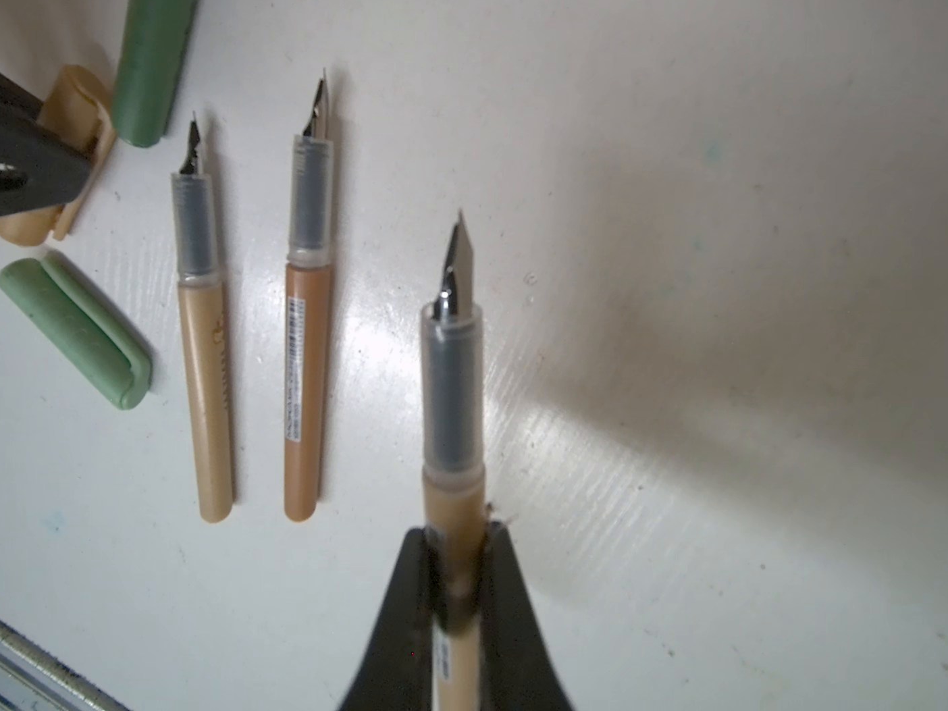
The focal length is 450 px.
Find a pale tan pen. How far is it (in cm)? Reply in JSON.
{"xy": [205, 358], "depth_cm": 13.9}
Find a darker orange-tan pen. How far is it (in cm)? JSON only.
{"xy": [306, 358], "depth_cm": 12.8}
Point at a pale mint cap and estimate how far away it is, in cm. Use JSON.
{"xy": [77, 321], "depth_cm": 14.9}
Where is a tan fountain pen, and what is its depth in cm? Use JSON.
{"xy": [452, 391], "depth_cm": 7.8}
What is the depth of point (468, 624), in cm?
8.4
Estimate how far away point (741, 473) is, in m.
0.116
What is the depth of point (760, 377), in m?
0.109
